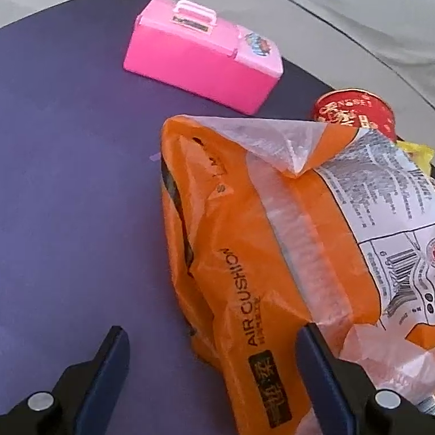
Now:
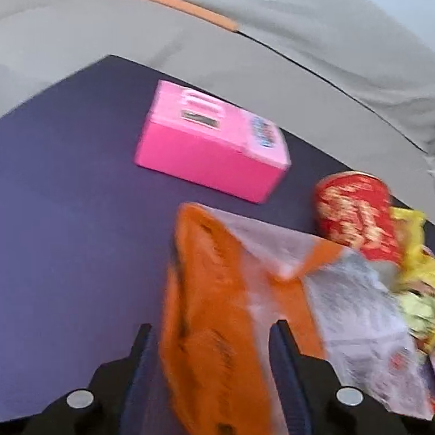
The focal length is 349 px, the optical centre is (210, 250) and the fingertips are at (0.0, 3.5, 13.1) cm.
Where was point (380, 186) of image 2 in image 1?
[382, 106]
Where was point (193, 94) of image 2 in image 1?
[186, 4]
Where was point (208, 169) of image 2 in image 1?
[199, 77]
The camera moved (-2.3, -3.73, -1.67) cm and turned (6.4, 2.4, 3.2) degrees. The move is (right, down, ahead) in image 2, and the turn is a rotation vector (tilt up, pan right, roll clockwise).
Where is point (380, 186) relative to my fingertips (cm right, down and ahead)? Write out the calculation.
In image 1: (382, 106)
Lens distortion: too large to triangulate
Depth ≈ 26.0 cm
Right of the camera ≈ 14.0 cm
Down from the camera ≈ -5.2 cm
Offset = (right, down, depth) - fingertips = (14.0, -5.2, 26.0) - (0.0, 3.5, 13.1) = (14.0, -8.7, 12.9) cm
Between the fingers? no
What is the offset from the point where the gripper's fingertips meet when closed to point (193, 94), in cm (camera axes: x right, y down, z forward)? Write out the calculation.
In image 1: (186, 4)
Lens distortion: too large to triangulate
Depth ≈ 25.1 cm
Right of the camera ≈ -1.3 cm
Down from the camera ≈ -12.0 cm
Offset = (right, down, depth) - fingertips = (-1.3, -12.0, 25.1) - (0.0, 3.5, 13.1) = (-1.3, -15.5, 12.0) cm
Between the fingers? no
